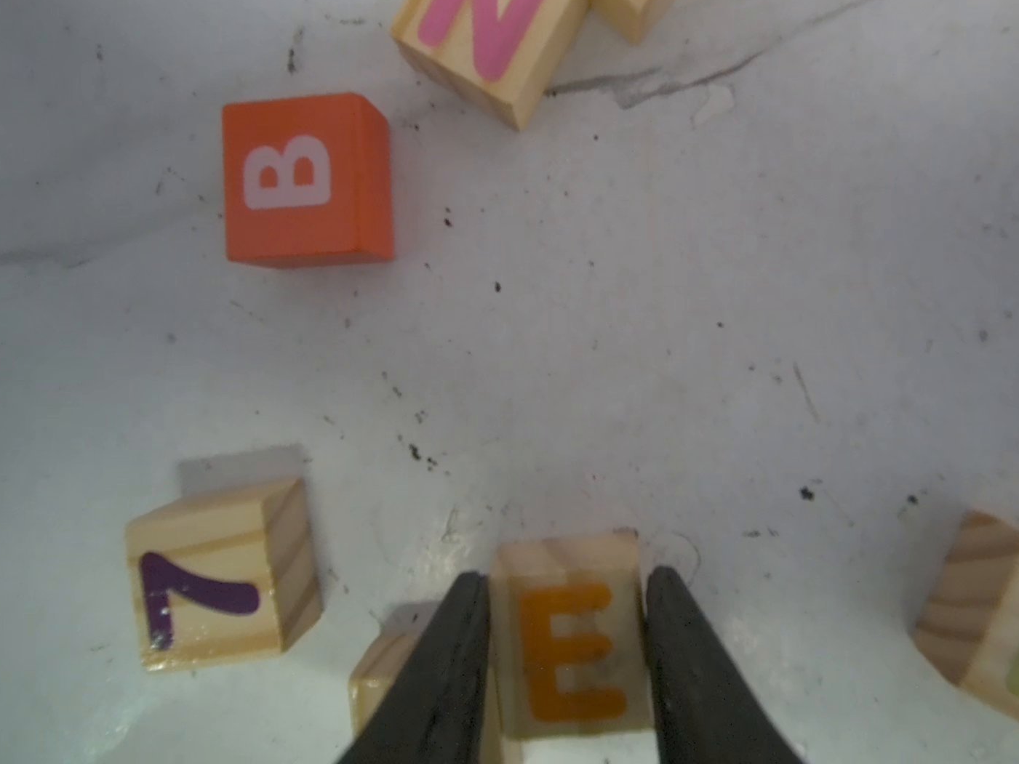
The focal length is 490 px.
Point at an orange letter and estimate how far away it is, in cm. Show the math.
Pixel: (593, 704)
Edges: (525, 661), (612, 648)
Apparent size = √((612 − 525)² + (661 − 648)²) = 88 px
Real size ≈ 1.6 cm
Depth = focal length × real size / apparent size = 490 × 1.6 / 88 = 8.9 cm
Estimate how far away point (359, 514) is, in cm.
11.0
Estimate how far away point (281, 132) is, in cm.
9.7
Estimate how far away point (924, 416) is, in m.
0.102
